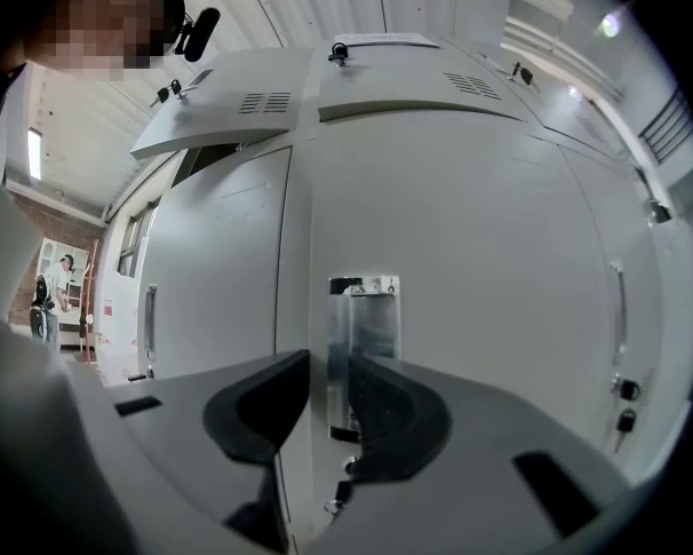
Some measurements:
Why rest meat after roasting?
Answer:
Resting lets the juices settle back into the meat, so fewer run out when it's cut.
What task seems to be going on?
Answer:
The gripper seems to be reaching for a metal handle, perhaps to open or close a grey cabinet door.
distance from the spot at (253, 279) to the spot at (204, 192), in cm?
Answer:
It's about 16.1 cm.
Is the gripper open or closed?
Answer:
The gripper is partly open, with a gap between its two jaws.
Compute the depth of the locker door near (491, 264) in camera coordinates. In cm, please.
Answer:
Roughly 11.1 cm from the viewpoint.
What's the spatial distance between the spot at (204, 361) and the locker door near (491, 264), in cm?
Answer:
About 26.4 cm apart.
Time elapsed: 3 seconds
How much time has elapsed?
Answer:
3 seconds.
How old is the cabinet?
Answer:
I can't tell the cabinet's age from the photo.
